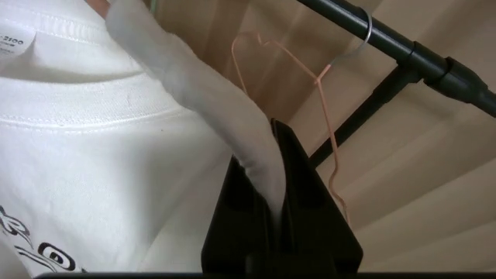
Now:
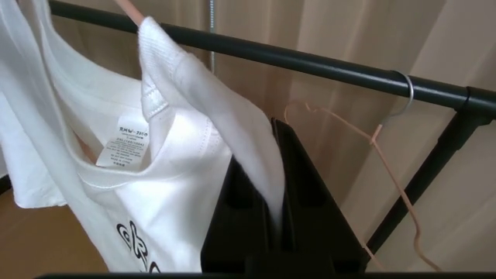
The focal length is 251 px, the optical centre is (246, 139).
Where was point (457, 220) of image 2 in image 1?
[355, 175]
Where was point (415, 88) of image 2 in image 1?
[372, 31]
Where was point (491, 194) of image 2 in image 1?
[386, 155]
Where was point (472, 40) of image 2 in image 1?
[418, 11]
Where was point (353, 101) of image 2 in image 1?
[301, 47]
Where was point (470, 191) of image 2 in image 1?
[372, 151]
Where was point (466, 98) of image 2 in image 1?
[410, 52]
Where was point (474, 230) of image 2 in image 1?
[364, 184]
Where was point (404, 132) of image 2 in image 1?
[338, 90]
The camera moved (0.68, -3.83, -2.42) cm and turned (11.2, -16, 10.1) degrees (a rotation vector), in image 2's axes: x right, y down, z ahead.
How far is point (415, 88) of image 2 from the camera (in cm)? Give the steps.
In image 1: (372, 31)
Lens distortion: small
Without the rotation = (372, 31) rotated by (-11.2, 16, -10.1) degrees = (440, 42)
Parallax in y = 42 − 88 = -46 px
Pixels from centre = 42 − 139 = -97 px
Depth = (focal length × move down − pixels from centre × move ahead) ÷ parallax = (251 × (-3.83) − (-97) × (-2.42)) ÷ (-46) = (-961.33 − 234.74) ÷ (-46) = -1196.07 ÷ (-46) = 26.0 cm
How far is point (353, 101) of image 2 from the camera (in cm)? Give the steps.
In image 1: (301, 47)
Lens distortion: small
Without the rotation = (301, 47) rotated by (-11.2, 16, -10.1) degrees = (361, 79)
Parallax in y = 79 − 101 = -22 px
Pixels from centre = 79 − 139 = -60 px
Depth = (focal length × move down − pixels from centre × move ahead) ÷ parallax = (251 × (-3.83) − (-60) × (-2.42)) ÷ (-22) = (-961.33 − 145.2) ÷ (-22) = -1106.53 ÷ (-22) = 50.3 cm
